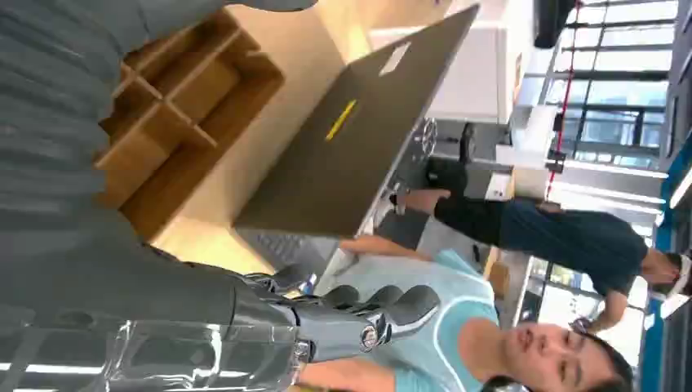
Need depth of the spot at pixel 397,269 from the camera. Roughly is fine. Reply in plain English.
In this image, the depth of the spot at pixel 397,269 is roughly 91 cm.

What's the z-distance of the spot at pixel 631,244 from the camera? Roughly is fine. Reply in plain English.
In camera coordinates, the spot at pixel 631,244 has a depth of 179 cm.

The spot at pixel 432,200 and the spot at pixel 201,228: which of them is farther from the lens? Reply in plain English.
Looking at the spot at pixel 432,200 and the spot at pixel 201,228, the one further back is the spot at pixel 432,200.

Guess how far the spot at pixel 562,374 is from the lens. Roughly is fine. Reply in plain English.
The depth of the spot at pixel 562,374 is 66 cm.

